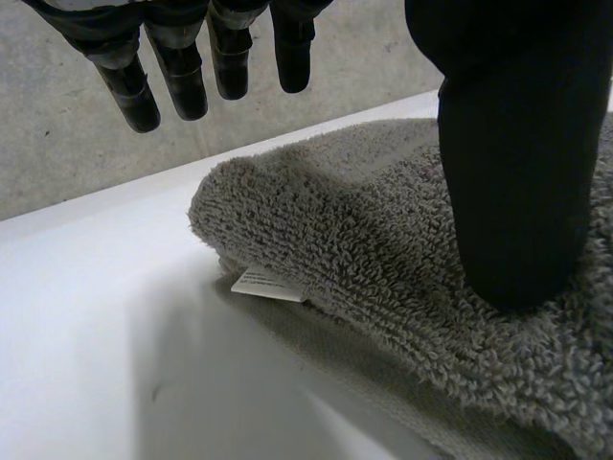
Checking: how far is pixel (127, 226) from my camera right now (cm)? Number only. 40.5
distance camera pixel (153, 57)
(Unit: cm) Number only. 56.4
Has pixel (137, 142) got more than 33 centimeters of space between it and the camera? yes
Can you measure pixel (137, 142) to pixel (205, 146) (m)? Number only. 0.107
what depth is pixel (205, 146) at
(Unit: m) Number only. 0.639
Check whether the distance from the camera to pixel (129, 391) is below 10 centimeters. no
